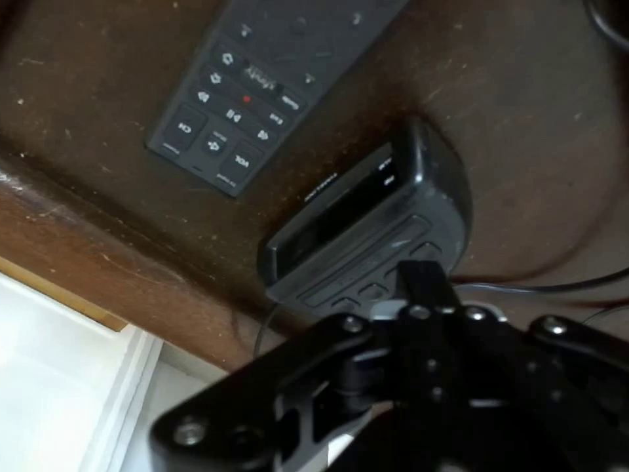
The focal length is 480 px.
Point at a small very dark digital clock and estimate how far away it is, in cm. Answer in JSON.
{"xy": [386, 215], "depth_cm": 17.9}
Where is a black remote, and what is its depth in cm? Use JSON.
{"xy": [284, 44], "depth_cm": 15.8}
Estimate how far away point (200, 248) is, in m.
0.252
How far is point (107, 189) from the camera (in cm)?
22.7
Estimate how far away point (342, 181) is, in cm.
19.7
